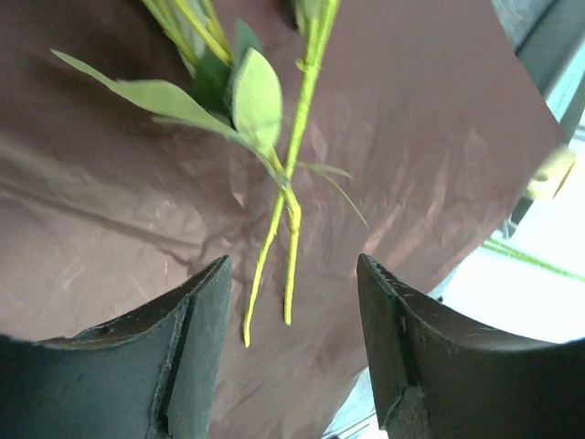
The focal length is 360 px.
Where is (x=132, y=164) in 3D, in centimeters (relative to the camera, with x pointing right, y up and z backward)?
(-6.9, 2.4, -14.9)

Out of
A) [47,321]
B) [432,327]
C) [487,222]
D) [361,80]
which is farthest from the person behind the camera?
[487,222]

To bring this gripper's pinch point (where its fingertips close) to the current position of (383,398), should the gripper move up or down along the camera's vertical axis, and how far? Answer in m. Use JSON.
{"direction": "down", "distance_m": 0.035}

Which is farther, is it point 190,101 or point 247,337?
point 247,337

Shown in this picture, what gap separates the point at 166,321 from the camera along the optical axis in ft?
0.27

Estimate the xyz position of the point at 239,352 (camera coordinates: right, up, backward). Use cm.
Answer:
(-4.5, -10.1, -27.4)

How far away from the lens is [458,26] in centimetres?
29.8

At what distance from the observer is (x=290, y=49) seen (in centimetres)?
18.4

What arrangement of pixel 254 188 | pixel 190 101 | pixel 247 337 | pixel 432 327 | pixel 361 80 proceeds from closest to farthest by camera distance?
pixel 432 327
pixel 190 101
pixel 254 188
pixel 361 80
pixel 247 337

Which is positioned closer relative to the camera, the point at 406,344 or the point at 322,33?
the point at 406,344

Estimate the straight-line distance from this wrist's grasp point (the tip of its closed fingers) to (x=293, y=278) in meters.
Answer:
0.14

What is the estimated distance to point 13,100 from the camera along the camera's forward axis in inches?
4.43

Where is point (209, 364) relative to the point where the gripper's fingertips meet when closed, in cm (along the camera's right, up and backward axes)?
(-2.7, -2.7, 3.5)

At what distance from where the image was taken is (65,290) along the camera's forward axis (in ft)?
0.50

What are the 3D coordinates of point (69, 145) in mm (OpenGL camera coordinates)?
(-83, 27, -129)

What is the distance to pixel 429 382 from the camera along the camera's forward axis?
7.1 cm

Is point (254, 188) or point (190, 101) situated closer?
point (190, 101)

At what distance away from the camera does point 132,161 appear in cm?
14.8

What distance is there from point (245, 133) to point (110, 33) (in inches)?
2.28

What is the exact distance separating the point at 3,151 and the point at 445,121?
0.33 meters

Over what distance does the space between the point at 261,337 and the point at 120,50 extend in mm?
226

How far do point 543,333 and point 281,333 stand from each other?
0.63m

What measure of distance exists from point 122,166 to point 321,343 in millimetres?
287

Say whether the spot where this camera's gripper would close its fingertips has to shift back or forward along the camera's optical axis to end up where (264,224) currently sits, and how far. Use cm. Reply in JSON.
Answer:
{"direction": "forward", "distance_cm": 7.8}

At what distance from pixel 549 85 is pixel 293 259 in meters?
0.35

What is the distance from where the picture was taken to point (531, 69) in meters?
0.40

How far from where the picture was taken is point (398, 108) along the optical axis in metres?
0.28
